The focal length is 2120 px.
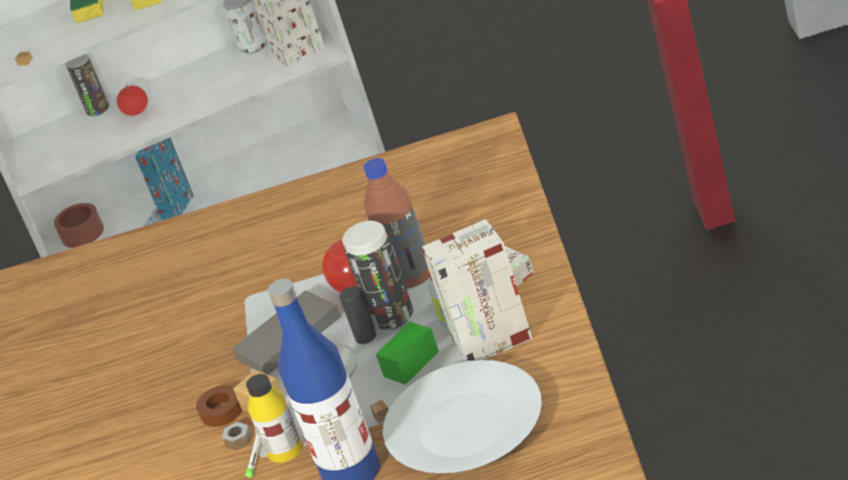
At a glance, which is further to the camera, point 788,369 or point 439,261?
point 788,369

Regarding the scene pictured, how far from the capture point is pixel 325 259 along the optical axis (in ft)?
9.534

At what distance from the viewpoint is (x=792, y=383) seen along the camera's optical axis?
3.737m

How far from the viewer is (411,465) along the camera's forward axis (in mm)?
2594

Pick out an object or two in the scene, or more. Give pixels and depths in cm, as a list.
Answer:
- bottle [272,420]: 265.3 cm
- nut [236,436]: 273.1 cm

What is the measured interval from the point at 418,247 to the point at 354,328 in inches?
5.92

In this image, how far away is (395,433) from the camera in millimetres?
2657

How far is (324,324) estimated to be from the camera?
9.459ft

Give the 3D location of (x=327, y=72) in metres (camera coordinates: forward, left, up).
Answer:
(4.782, 0.217, 0.377)

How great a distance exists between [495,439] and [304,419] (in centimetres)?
24.2

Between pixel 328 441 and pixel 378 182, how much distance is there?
418 millimetres

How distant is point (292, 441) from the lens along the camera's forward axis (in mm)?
2683

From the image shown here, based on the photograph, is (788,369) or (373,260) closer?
(373,260)

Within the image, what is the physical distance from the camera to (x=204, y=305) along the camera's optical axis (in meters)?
3.006

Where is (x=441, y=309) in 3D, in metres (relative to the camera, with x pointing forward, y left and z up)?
(2.796, -0.023, -0.092)

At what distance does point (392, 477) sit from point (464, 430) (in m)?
0.109

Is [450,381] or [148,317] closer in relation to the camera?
[450,381]

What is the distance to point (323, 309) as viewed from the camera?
288.7cm
